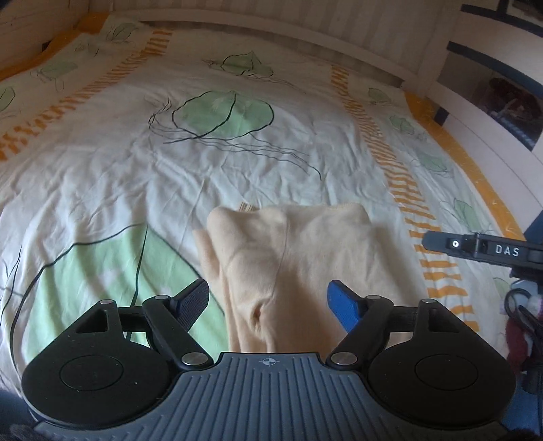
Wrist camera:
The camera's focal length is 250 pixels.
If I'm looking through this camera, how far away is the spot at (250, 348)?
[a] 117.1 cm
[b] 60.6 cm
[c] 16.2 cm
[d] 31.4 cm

c

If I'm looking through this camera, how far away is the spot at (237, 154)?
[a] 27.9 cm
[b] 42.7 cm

b

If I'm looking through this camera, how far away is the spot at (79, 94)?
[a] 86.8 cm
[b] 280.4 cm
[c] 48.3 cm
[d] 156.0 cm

c

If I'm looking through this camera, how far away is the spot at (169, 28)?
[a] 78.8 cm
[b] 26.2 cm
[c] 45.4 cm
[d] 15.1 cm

a

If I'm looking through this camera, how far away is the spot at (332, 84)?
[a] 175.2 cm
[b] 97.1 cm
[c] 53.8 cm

b

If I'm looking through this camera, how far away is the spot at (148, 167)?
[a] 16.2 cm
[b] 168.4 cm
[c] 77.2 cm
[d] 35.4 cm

d

